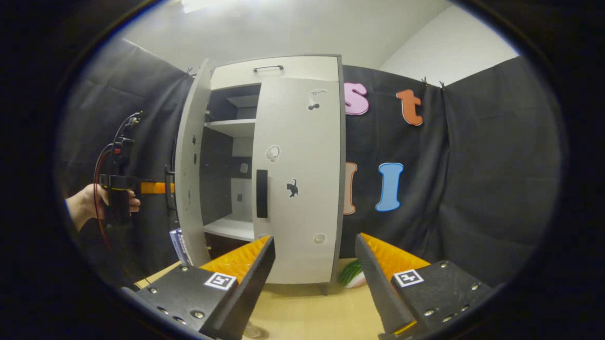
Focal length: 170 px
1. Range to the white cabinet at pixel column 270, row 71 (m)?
0.516 m
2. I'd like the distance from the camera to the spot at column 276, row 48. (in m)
1.536 m
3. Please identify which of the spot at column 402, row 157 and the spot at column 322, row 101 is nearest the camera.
the spot at column 322, row 101
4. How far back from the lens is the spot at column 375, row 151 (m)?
0.828 m
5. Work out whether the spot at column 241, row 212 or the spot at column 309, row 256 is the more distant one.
the spot at column 241, row 212
